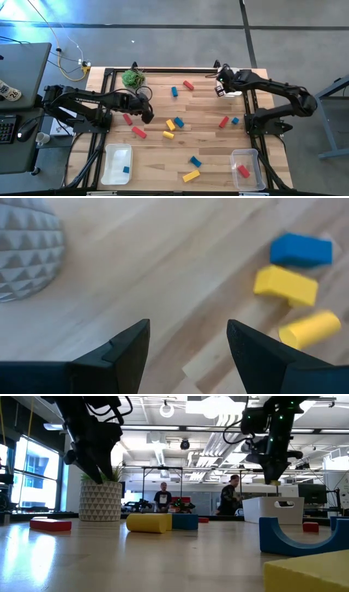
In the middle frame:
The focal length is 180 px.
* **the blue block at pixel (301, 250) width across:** 4.1 cm
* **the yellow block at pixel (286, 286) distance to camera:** 19.9 cm
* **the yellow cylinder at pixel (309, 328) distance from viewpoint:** 20.1 cm
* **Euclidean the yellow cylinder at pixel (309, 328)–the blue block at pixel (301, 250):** 9.2 cm
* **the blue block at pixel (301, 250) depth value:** 20.5 cm
